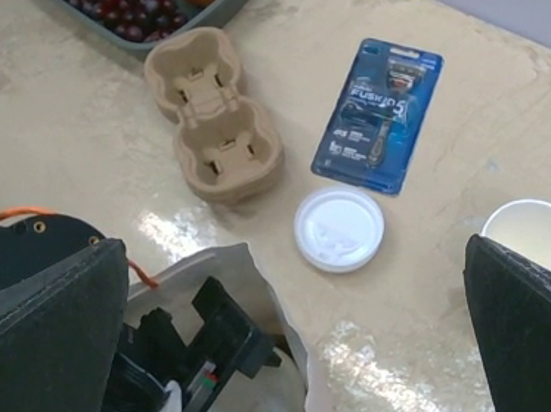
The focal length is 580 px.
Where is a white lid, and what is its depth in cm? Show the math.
Pixel: (339, 222)
Edge pixels: (294, 229), (383, 229)
Apparent span = 383 - 294 = 89 px
Actual span: about 9.2 cm
Distance = focal length * actual span / apparent span = 580 * 9.2 / 89 = 60.0 cm
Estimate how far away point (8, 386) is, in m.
0.09
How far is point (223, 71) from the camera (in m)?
0.67
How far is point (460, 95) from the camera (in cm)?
68.4
